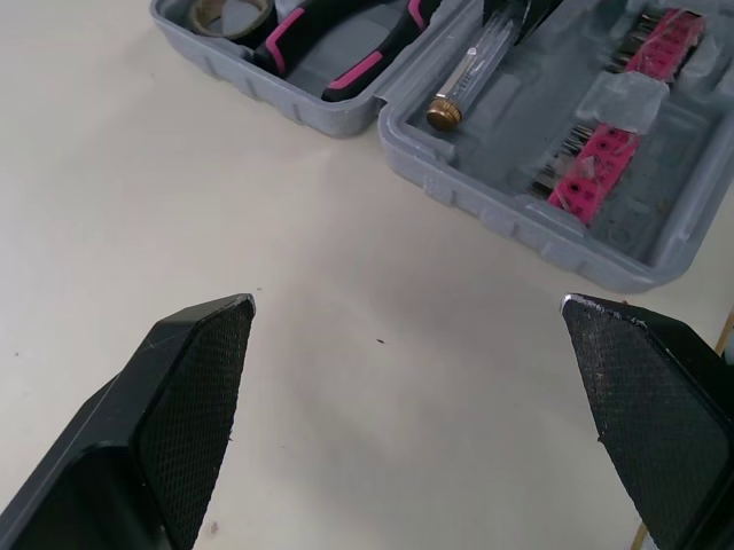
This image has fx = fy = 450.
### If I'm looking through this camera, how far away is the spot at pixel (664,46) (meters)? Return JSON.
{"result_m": 0.19}

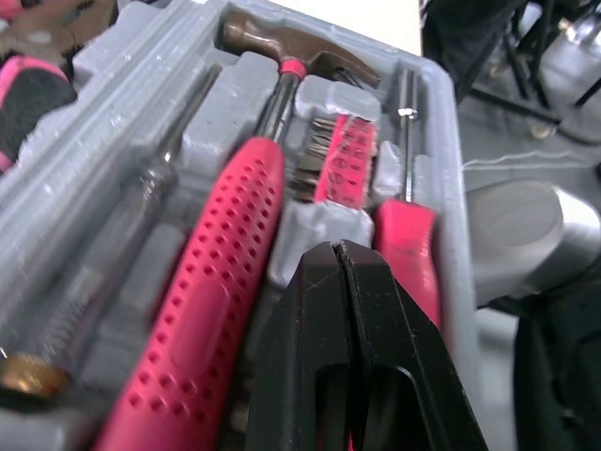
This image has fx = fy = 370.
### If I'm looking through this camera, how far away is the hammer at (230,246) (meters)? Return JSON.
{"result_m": 0.10}

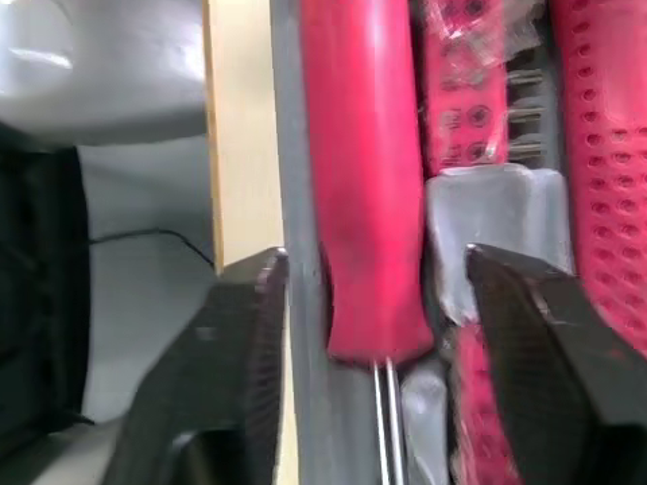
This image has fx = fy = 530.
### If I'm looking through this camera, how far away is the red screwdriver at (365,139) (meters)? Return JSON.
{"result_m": 0.11}

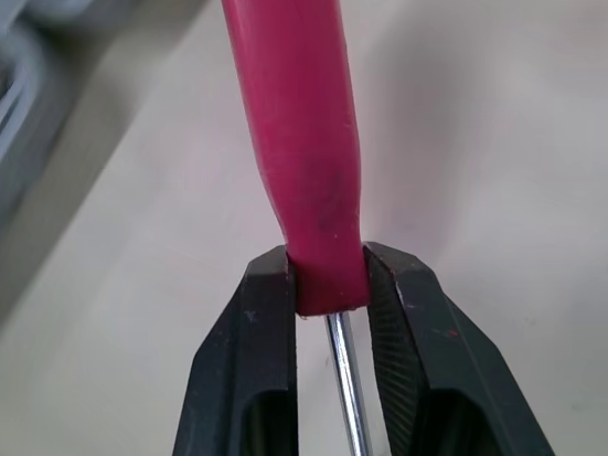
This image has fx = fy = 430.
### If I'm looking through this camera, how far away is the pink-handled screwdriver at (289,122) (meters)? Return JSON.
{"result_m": 0.08}

